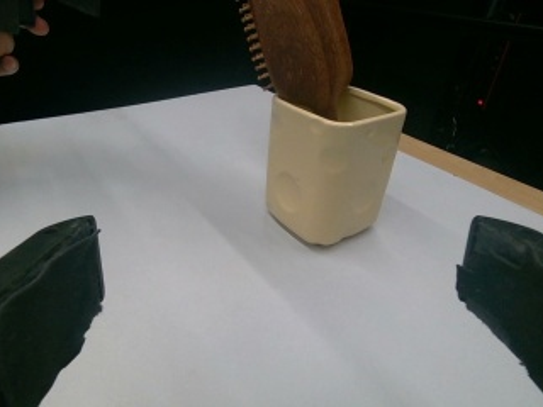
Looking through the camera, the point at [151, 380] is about 0.201 m away.
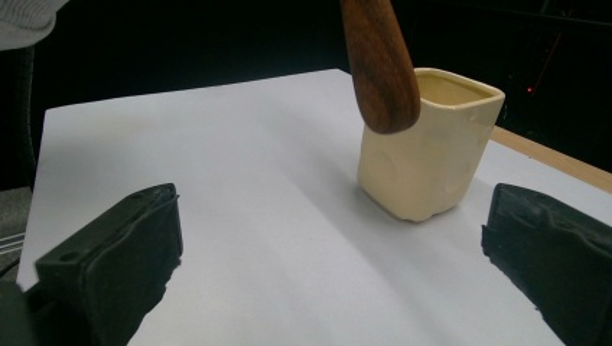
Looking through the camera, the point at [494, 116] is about 0.236 m away.
